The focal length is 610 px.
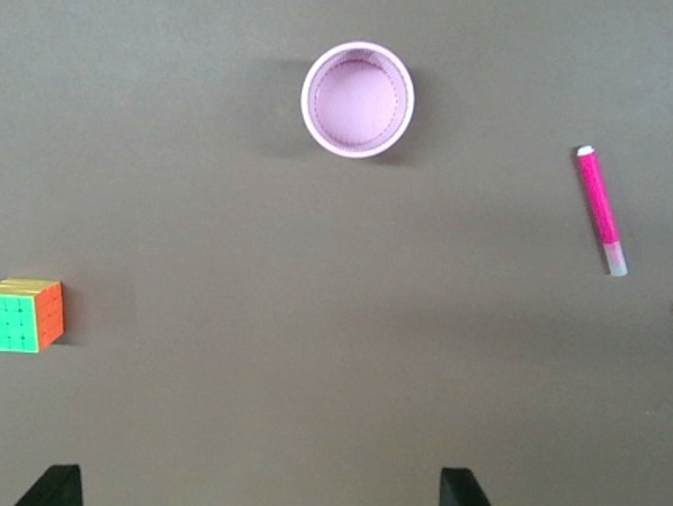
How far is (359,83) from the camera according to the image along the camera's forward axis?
0.578 metres

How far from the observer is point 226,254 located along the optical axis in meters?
0.625

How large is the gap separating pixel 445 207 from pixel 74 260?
1.281 ft

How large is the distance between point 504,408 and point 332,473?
20.3 cm

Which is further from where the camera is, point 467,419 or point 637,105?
point 467,419

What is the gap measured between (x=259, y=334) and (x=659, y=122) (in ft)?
1.446

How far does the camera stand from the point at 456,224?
61.3cm

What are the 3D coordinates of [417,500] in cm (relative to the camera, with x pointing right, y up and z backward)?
(9.1, -28.0, -68.1)

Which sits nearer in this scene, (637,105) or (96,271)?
(637,105)

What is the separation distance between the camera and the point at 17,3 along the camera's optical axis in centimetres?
57.6

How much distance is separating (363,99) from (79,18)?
0.940 feet

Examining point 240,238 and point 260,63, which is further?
point 240,238

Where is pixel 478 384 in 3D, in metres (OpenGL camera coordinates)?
(0.149, -0.140, -0.648)

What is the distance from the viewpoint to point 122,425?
2.202 ft

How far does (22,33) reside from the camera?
581 millimetres

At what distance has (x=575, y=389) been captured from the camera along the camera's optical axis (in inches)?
25.47

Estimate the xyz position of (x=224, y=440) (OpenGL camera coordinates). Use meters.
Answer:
(-0.127, -0.212, -0.671)

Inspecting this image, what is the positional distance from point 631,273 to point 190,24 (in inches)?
19.51

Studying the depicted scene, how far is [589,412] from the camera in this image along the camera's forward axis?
25.68 inches

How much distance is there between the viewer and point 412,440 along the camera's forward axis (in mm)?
665

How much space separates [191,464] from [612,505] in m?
0.472
